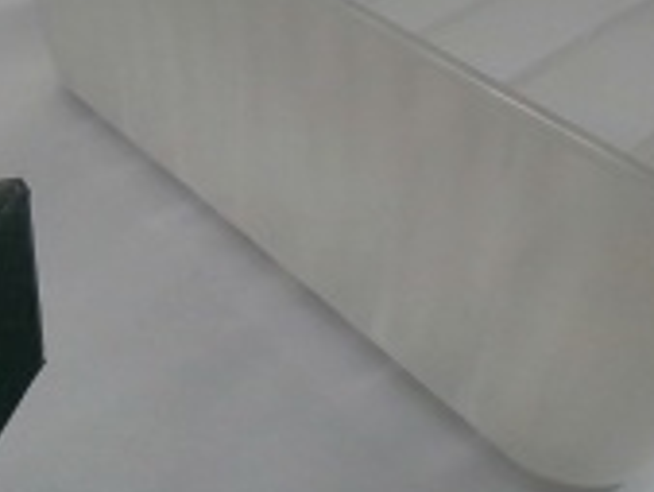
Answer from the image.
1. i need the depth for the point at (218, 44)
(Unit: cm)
18 cm
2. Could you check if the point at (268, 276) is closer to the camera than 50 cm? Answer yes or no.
yes
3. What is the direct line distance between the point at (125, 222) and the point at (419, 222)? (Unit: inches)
4 in
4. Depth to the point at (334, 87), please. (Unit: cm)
16 cm
